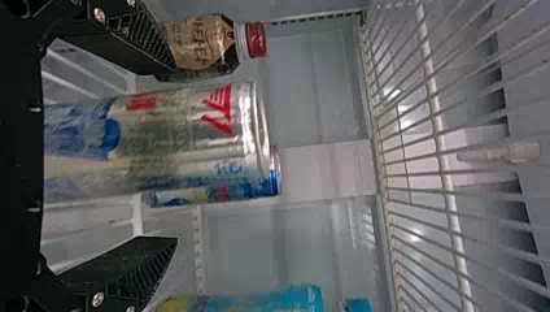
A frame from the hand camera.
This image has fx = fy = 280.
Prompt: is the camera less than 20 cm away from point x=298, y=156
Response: no

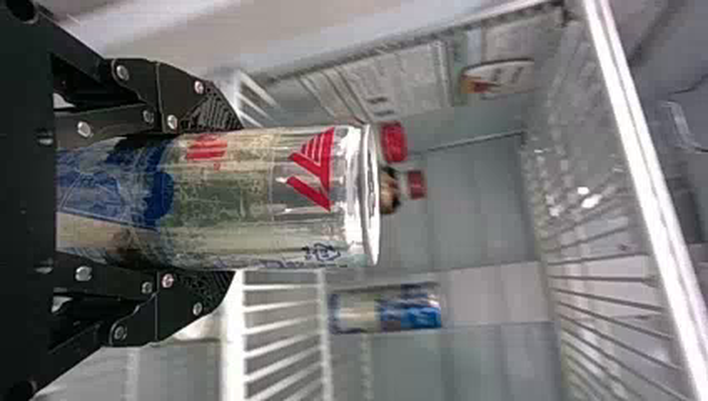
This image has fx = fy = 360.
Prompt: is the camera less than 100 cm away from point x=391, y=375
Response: yes

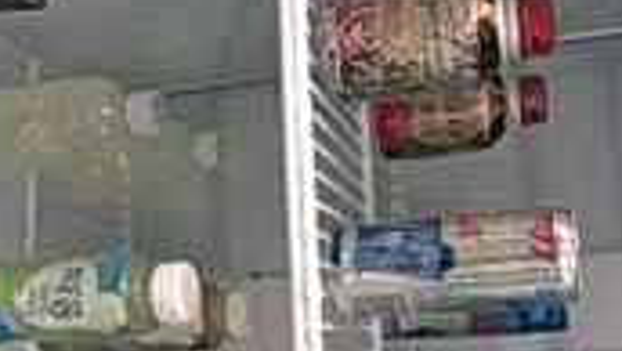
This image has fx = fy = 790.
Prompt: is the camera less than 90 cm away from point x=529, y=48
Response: yes

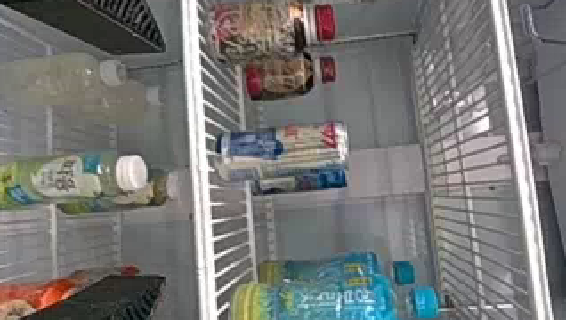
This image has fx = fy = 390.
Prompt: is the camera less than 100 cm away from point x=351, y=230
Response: yes

